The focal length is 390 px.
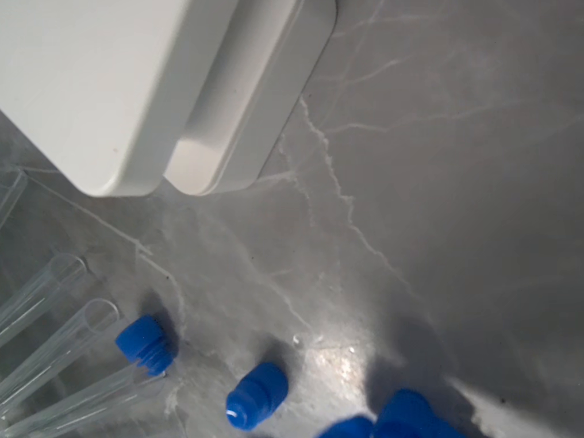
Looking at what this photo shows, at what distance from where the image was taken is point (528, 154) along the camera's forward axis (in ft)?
0.307

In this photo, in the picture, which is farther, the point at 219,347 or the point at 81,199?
the point at 81,199

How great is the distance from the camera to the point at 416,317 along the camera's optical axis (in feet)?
0.362

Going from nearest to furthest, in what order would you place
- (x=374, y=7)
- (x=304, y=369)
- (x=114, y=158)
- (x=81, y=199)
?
(x=114, y=158) → (x=374, y=7) → (x=304, y=369) → (x=81, y=199)

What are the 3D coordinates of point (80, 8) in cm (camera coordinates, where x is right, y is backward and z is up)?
(-4.2, -8.4, 3.9)

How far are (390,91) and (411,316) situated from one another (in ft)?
0.198

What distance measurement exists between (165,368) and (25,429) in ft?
0.424

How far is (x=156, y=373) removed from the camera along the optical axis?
15.4cm

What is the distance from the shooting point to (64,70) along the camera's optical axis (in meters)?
0.088

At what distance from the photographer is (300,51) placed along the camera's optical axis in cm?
10.7

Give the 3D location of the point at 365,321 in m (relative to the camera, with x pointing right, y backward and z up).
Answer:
(0.024, -0.118, -0.030)

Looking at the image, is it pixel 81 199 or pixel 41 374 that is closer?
pixel 81 199

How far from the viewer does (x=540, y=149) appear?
0.092 meters

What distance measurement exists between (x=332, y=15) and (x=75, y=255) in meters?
0.147

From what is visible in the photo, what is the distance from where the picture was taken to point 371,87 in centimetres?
11.0

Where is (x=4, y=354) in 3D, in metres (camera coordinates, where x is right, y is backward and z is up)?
(-0.158, -0.222, -0.071)

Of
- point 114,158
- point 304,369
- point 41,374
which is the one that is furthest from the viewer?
point 41,374

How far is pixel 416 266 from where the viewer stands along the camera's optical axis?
0.357 ft

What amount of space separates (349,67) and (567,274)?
7.7 cm

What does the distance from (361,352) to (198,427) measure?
8.2cm

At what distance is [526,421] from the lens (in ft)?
0.324

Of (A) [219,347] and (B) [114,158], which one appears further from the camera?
(A) [219,347]

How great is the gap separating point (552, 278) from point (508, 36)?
0.186 feet
